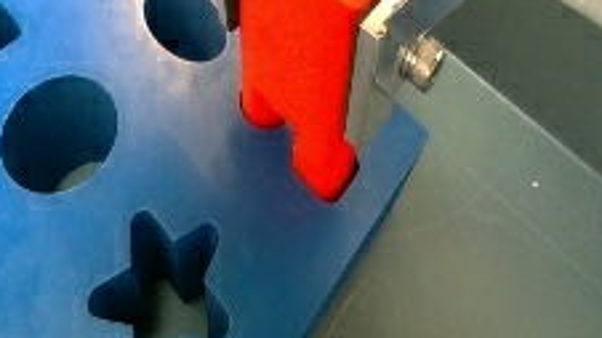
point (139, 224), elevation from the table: 1.7 inches
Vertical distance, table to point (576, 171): 0.0 inches
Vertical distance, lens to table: 7.6 inches
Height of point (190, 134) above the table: 1.9 inches
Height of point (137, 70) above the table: 1.9 inches
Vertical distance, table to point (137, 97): 1.9 inches
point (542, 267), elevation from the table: 0.0 inches
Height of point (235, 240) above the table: 1.9 inches
